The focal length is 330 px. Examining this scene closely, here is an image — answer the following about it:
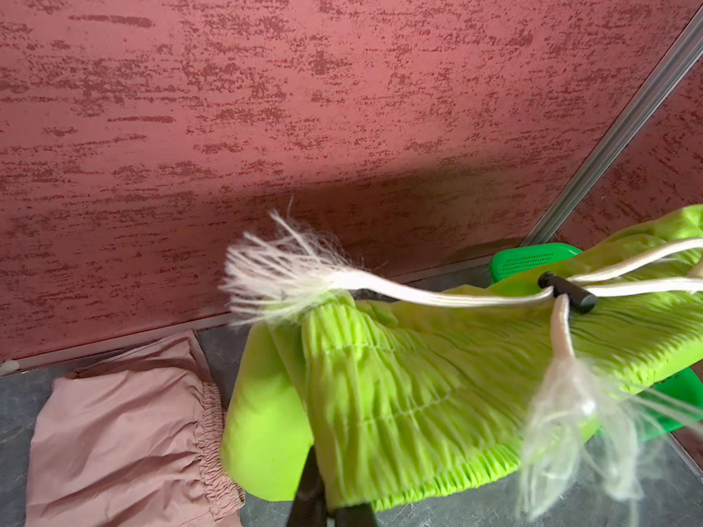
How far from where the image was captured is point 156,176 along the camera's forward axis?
0.41 m

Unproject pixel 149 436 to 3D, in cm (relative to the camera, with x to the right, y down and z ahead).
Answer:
(-29.8, 23.8, 46.6)

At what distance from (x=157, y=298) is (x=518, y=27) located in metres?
0.67

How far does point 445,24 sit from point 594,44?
0.28m

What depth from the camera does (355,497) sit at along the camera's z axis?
0.07 metres

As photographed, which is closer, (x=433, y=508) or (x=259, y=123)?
(x=259, y=123)

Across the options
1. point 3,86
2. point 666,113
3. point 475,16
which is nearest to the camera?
point 3,86

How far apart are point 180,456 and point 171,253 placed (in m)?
0.28

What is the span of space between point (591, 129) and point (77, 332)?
1022 mm

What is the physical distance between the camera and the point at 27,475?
16.61 inches

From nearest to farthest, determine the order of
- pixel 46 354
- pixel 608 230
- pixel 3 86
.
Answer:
1. pixel 3 86
2. pixel 46 354
3. pixel 608 230

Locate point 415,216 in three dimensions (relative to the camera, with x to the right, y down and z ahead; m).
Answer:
(0.121, -0.086, 0.662)

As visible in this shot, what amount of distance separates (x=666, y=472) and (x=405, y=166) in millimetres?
681

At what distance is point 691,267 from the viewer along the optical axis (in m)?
0.22

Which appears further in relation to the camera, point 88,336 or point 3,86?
point 88,336

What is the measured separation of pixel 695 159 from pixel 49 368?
1.17m

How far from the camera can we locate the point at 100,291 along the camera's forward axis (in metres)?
0.51

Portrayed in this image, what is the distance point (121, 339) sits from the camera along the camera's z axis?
58.9cm

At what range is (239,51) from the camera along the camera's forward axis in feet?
1.15

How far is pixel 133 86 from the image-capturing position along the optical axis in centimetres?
33.6

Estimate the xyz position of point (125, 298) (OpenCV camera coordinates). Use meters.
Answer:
(-0.385, 0.057, 0.539)

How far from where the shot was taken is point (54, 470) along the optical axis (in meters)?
0.43
